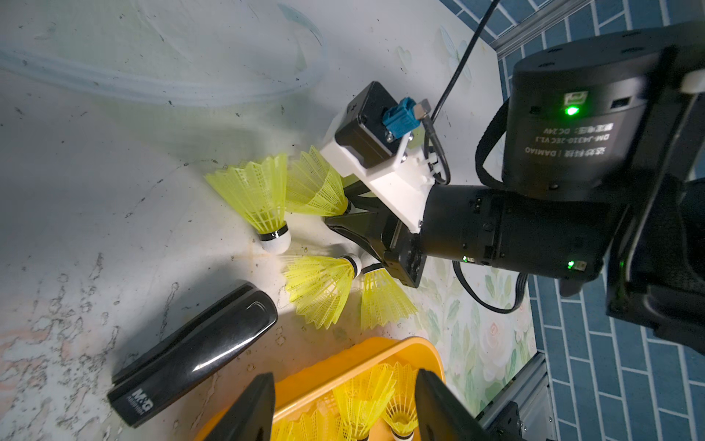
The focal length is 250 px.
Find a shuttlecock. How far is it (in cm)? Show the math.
Location: (250, 186)
Opposite edges: (245, 164), (265, 250)
Apparent size = √((265 − 245)² + (250 − 164)²) = 88 px
Real size ≈ 7.1 cm
Distance from the camera = focal length × real size / apparent size = 250 × 7.1 / 88 = 20.2 cm
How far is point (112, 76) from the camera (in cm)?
17.5
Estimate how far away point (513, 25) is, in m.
0.55
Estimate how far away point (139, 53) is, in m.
0.19
